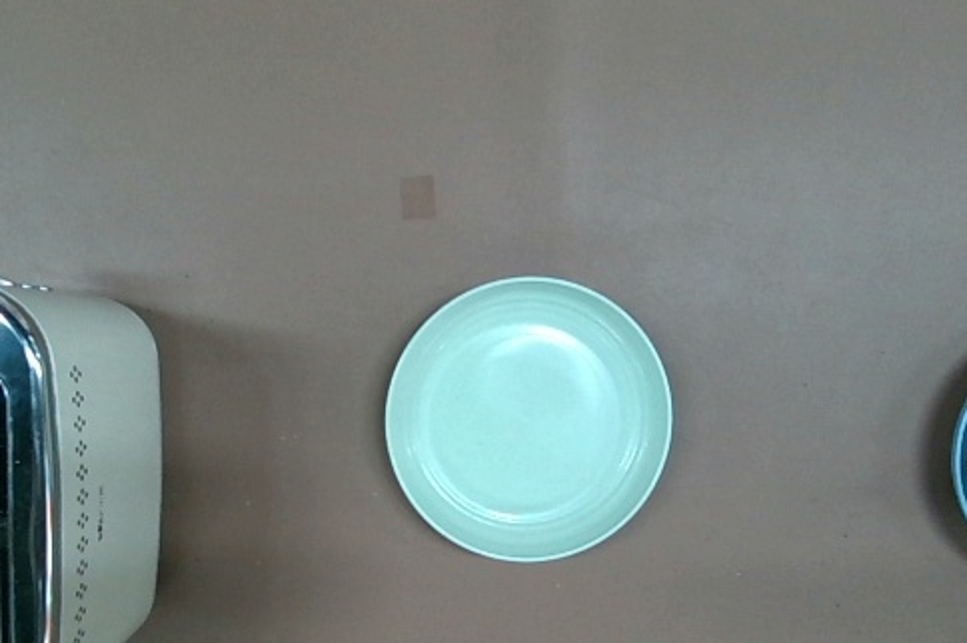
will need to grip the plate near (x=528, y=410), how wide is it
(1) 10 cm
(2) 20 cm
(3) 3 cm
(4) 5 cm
(2) 20 cm

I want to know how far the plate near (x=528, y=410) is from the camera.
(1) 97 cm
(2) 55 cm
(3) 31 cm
(2) 55 cm

